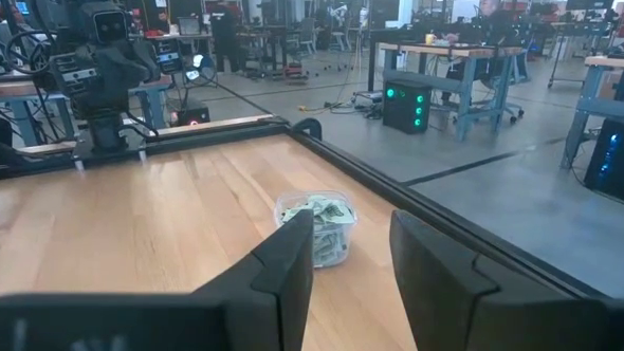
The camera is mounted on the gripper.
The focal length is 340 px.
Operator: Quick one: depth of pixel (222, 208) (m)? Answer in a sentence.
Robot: Pixel (222, 208) sits 0.491 m from the camera.
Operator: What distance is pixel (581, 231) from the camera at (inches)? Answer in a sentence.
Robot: The depth of pixel (581, 231) is 77.7 in.
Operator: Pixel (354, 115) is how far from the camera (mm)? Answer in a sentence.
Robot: The estimated depth of pixel (354, 115) from the camera is 4192 mm.
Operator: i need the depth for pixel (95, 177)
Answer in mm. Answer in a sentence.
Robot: The distance from the camera to pixel (95, 177) is 607 mm.
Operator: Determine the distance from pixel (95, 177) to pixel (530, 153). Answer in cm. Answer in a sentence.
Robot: The distance of pixel (95, 177) from pixel (530, 153) is about 350.9 cm.
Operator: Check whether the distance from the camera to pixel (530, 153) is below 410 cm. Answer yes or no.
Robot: Yes
